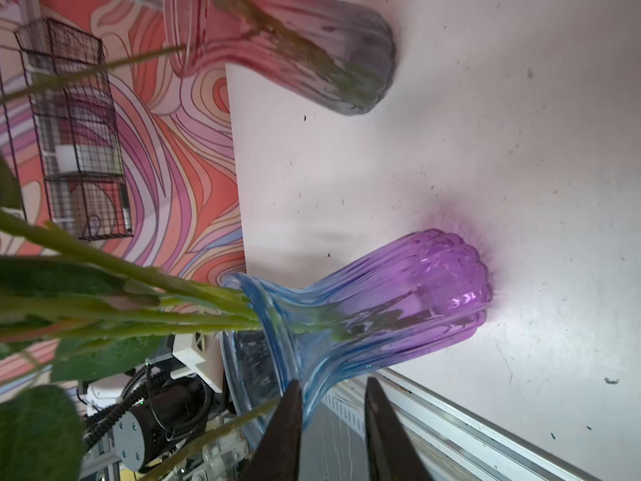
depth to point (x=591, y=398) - 7.8 inches
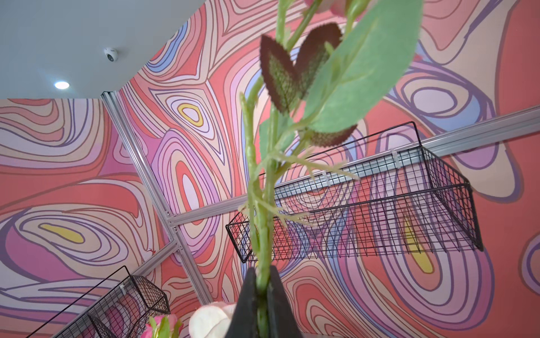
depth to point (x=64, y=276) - 19.2 inches
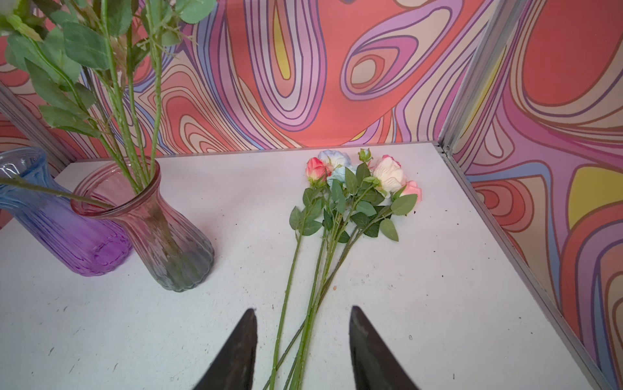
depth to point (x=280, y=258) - 16.7 inches
